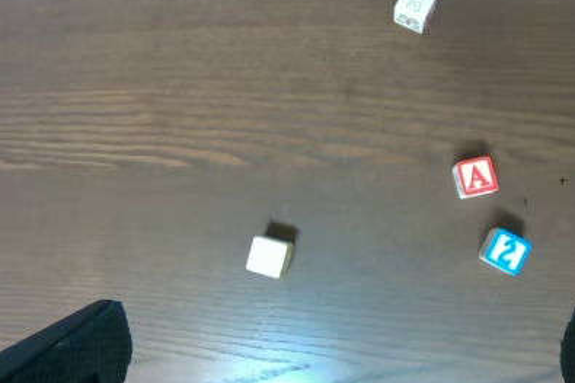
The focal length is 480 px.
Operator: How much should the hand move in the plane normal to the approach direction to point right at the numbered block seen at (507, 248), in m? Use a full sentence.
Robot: The gripper should go 0.138 meters to the right and 0.168 meters down.
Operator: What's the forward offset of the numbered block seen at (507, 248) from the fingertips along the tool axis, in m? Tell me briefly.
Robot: 0.251 meters or so.
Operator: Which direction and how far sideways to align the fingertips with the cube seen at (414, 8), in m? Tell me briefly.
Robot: For the cube seen at (414, 8): 0.066 meters to the right.
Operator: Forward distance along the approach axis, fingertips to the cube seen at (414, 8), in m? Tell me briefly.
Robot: 0.382 meters.
